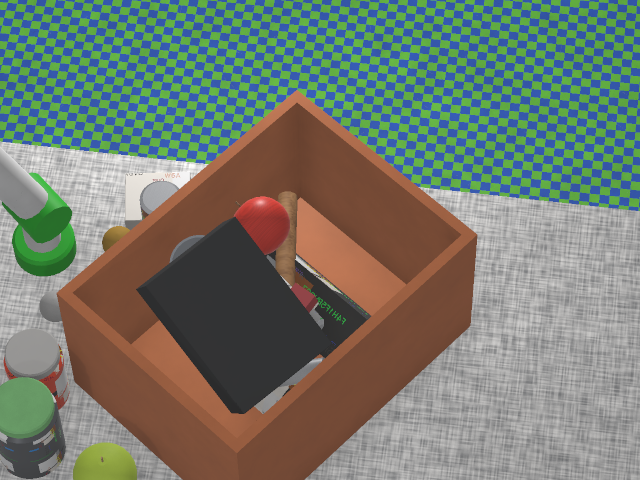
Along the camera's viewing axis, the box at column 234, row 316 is 2.86 meters out.
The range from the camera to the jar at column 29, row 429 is 2.96 meters.
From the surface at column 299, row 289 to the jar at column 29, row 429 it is 0.36 meters.
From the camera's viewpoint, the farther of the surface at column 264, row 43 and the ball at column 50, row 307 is the surface at column 264, row 43.
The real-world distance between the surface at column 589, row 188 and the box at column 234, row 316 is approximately 1.34 meters.
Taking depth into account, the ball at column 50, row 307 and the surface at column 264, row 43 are 1.20 meters apart.
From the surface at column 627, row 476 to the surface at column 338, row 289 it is 0.43 meters.
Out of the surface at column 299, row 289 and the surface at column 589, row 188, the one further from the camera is the surface at column 589, row 188.
